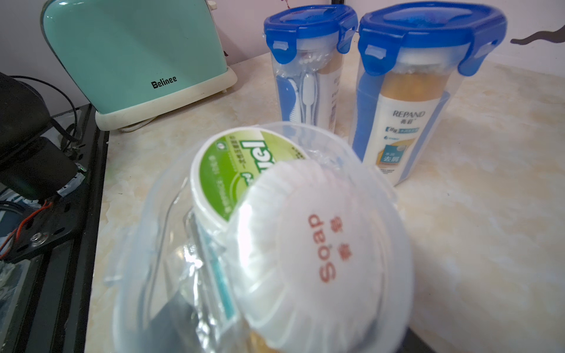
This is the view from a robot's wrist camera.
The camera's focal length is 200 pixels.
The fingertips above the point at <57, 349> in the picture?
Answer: Yes.
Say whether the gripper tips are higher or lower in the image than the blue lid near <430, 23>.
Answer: The gripper tips are lower in the image.
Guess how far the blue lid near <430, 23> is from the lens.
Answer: Maybe 13.0 centimeters.
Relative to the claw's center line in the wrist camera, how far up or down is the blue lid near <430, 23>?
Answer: 11.0 centimeters up.
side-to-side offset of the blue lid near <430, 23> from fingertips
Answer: 10.1 centimeters right, more or less.
